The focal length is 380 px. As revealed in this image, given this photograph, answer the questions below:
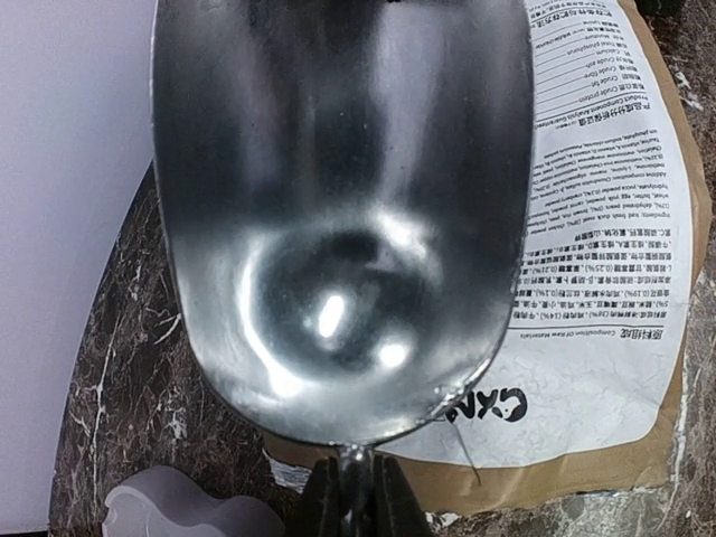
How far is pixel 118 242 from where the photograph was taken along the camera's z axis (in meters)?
0.459

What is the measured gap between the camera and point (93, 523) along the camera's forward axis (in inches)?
13.98

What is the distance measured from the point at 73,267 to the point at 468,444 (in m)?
0.529

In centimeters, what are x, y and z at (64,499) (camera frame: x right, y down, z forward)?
(-42.8, 34.5, 39.4)

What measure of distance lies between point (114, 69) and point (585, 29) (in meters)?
0.536

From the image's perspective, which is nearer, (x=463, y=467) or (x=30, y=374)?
(x=463, y=467)

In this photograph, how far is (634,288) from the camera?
4.88 inches

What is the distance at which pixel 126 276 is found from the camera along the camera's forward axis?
1.398ft

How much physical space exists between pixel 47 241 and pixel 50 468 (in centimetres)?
37.6

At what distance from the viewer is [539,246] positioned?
6.11 inches

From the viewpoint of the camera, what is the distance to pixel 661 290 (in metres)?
0.118

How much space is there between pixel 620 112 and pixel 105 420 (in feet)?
1.807

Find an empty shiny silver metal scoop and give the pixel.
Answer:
(337,201)

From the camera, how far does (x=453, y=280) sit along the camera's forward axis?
0.086 metres

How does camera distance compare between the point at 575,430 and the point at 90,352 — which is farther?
the point at 90,352

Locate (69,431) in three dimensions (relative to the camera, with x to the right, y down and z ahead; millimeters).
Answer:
(-398, 230, 415)

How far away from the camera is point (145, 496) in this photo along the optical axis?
264 millimetres

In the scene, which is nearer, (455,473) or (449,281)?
(449,281)
